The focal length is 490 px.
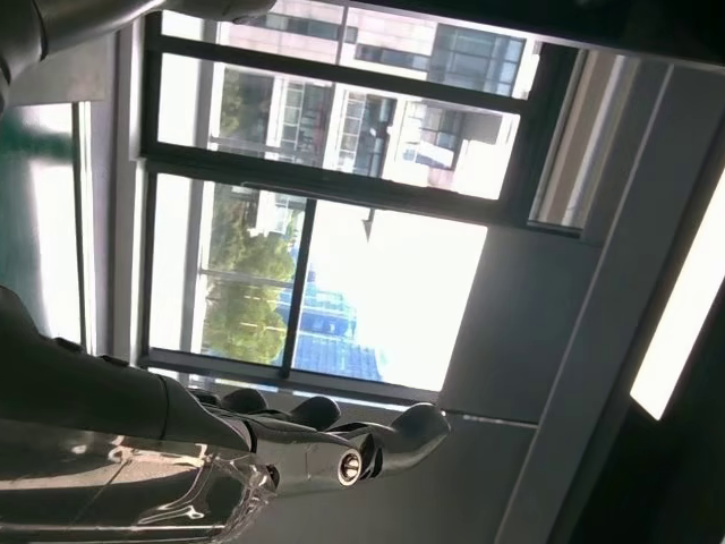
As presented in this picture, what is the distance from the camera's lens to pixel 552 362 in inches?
90.49

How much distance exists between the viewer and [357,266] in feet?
7.499

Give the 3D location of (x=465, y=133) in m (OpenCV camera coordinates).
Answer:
(0.428, -0.587, 2.114)

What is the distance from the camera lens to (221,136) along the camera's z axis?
207.1cm

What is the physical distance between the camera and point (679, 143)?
1.842 m

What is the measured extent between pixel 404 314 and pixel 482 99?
100.1 cm

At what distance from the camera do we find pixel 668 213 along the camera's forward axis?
192.2 cm

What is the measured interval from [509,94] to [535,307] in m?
0.922

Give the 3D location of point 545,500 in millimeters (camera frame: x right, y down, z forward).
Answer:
(828, 1040, 2273)

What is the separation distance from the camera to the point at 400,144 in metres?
2.122

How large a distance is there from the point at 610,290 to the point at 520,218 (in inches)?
18.03

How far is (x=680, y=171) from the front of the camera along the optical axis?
6.139 feet

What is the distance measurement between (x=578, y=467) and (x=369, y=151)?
1665 millimetres

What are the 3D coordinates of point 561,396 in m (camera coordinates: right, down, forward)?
(0.837, 0.527, 2.134)

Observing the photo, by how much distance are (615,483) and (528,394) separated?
1.576 feet

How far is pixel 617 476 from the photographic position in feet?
6.963

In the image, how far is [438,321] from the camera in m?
2.352

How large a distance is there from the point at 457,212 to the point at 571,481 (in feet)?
4.284
